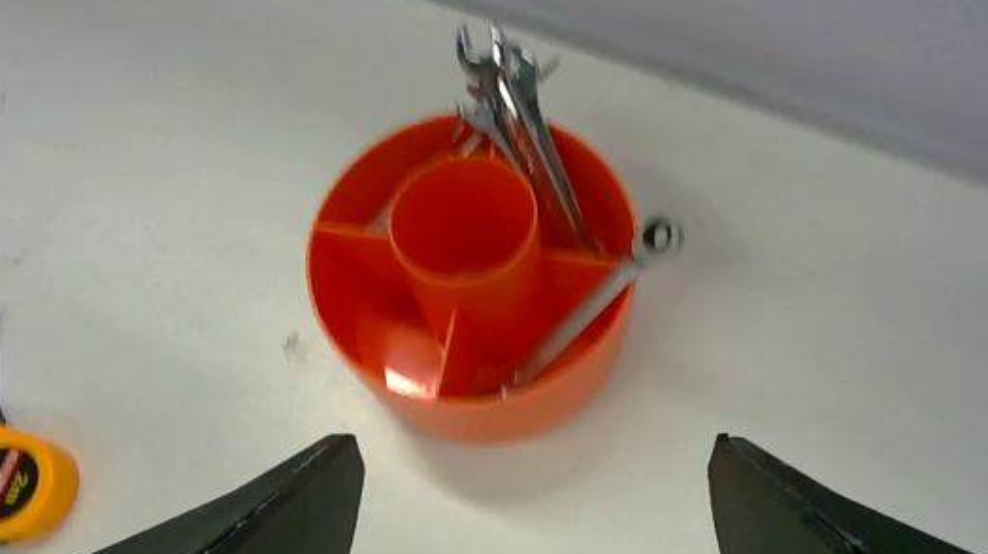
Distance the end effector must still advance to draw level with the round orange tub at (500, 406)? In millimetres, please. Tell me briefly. Approximately 103mm.
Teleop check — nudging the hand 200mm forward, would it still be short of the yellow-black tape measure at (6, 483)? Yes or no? no
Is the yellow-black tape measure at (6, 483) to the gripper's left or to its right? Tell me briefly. Left.
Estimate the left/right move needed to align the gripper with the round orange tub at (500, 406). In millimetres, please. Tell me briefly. For the round orange tub at (500, 406): 13mm to the left.
